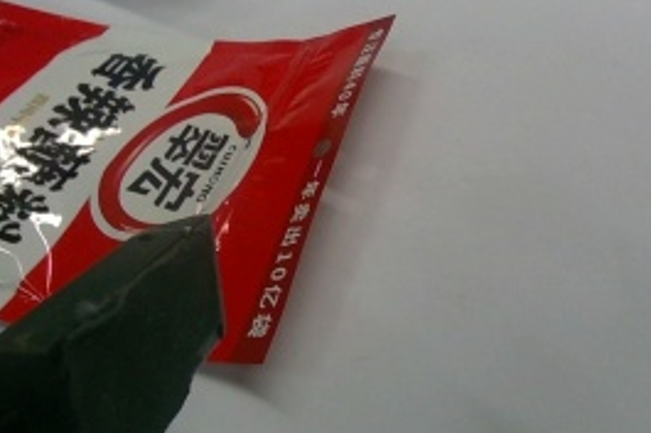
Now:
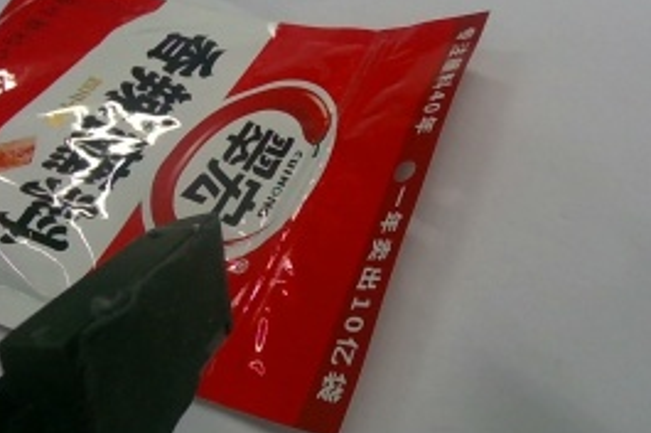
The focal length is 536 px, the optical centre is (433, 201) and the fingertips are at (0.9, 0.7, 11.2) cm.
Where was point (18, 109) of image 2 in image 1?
out of view
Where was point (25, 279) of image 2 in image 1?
out of view
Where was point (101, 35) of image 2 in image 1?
[48, 59]
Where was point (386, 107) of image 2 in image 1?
[308, 100]
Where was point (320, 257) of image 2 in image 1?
[251, 225]
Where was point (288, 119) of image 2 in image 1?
[223, 120]
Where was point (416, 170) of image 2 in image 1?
[331, 146]
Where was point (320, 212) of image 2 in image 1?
[251, 191]
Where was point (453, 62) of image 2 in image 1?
[364, 58]
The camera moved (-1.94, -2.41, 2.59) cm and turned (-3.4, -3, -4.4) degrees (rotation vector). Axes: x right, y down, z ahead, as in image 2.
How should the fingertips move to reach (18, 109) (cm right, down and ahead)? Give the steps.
Match in image 1: out of view, so can't triangulate
Estimated depth ≈ 19.6 cm
Right of the camera ≈ -15.4 cm
Down from the camera ≈ -3.4 cm
Offset = (right, down, depth) − fingertips = (-15.4, -3.4, 19.6) − (0.9, 0.7, 11.2) = (-16.3, -4.1, 8.4) cm
Between the fingers? no
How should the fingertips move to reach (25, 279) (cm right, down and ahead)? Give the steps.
Match in image 1: out of view, so can't triangulate
Estimated depth ≈ 16.8 cm
Right of the camera = (x − centre x) × depth / focal length = (25 − 433) × 16.8 / 536 = -12.8 cm
Down from the camera = (y − centre y) × depth / focal length = (279 − 201) × 16.8 / 536 = 2.4 cm
Offset = (right, down, depth) − fingertips = (-12.8, 2.4, 16.8) − (0.9, 0.7, 11.2) = (-13.7, 1.7, 5.6) cm
Between the fingers? no
